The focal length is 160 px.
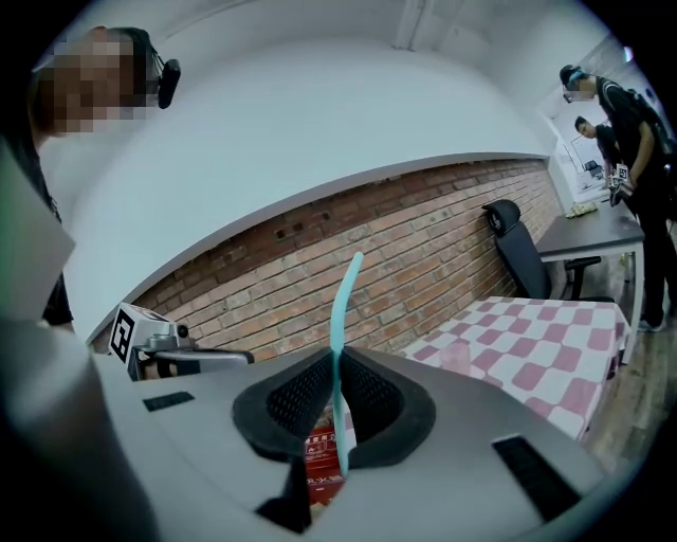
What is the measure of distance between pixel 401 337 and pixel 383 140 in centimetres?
79.6

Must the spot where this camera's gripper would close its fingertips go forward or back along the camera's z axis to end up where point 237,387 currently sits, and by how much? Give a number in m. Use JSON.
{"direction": "back", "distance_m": 0.058}

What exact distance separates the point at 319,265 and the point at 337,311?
50.8 centimetres

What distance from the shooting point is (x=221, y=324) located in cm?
56.7

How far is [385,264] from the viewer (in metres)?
0.63

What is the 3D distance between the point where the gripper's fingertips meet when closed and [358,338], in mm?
545

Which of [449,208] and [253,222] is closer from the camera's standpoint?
[253,222]

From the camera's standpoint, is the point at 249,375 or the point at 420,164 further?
the point at 420,164

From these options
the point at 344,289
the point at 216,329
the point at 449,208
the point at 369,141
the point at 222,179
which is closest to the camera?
the point at 344,289

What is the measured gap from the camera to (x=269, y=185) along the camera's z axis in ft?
1.54

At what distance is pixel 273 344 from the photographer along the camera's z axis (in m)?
0.58

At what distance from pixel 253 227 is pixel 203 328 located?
50.1cm

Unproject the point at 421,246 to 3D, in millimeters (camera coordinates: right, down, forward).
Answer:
(360, -101, 644)

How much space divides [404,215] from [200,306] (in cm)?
98.2

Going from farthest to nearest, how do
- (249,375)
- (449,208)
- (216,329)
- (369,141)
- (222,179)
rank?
1. (449,208)
2. (216,329)
3. (369,141)
4. (222,179)
5. (249,375)

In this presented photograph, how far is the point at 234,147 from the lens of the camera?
456 mm

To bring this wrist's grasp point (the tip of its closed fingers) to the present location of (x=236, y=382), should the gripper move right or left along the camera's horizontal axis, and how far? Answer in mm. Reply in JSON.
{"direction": "left", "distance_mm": 35}

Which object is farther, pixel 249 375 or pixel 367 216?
pixel 367 216

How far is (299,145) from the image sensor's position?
18.96 inches

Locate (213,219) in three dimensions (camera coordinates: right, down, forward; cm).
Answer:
(-42.5, -16.9, 45.0)

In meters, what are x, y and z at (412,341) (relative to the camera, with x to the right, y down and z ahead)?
(0.313, 0.306, 0.610)

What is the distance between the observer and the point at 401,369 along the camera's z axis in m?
0.07

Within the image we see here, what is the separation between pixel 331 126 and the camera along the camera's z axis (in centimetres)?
49.7

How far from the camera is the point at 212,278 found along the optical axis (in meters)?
0.58

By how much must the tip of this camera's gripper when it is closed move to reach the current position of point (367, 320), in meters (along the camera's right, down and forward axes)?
(0.122, 0.147, 0.500)

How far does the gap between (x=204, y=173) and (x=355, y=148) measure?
1.889 feet

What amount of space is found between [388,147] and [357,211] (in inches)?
11.17
